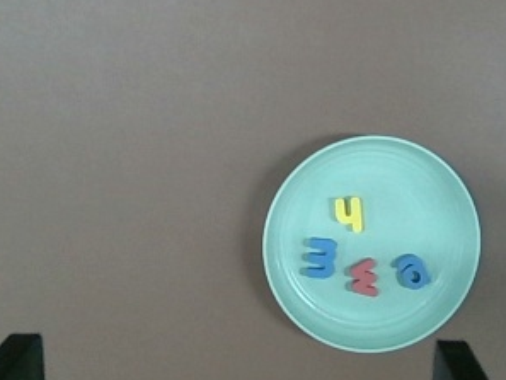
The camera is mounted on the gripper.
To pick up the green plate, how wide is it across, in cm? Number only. 20
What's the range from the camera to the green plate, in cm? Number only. 62
